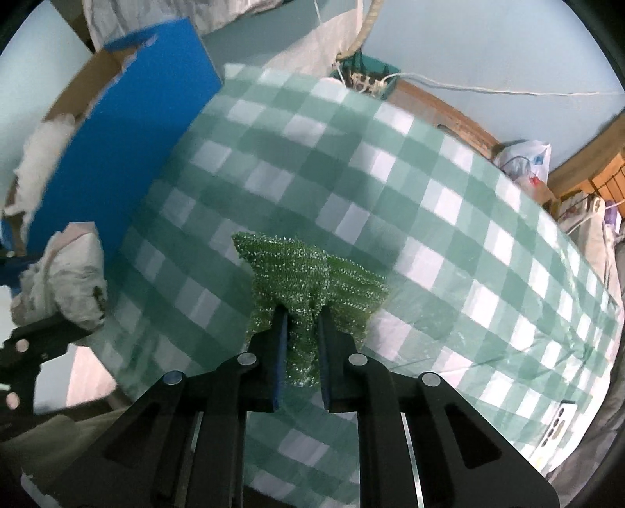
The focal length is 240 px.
What's the distance to the green scrubber near column 309, row 274 from the camera position? Give it in cm. Return JSON.
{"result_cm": 11.3}
The point at column 394, row 390 vs the point at column 417, row 126, which is nearer the lens? Return JSON.
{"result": "point at column 394, row 390"}
the depth at the point at column 137, row 380? Give it in cm. Return JSON.
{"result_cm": 17.0}
Can you tell how far the point at column 459, row 199 is from the camera? Give it in cm. Return JSON.
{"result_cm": 17.3}
distance from camera to the point at column 142, row 122? Give it in cm. Return JSON.
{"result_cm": 15.7}
Please give distance of the point at column 417, row 126 from the point at column 209, row 358. Give it in cm. Return JSON.
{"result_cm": 27.7}
The point at column 209, row 358 — depth? Give it in cm. Return JSON.
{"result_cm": 17.0}
distance the green scrubber near column 309, row 274 and the point at column 137, row 380
Give it in cm. Return JSON.
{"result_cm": 21.0}
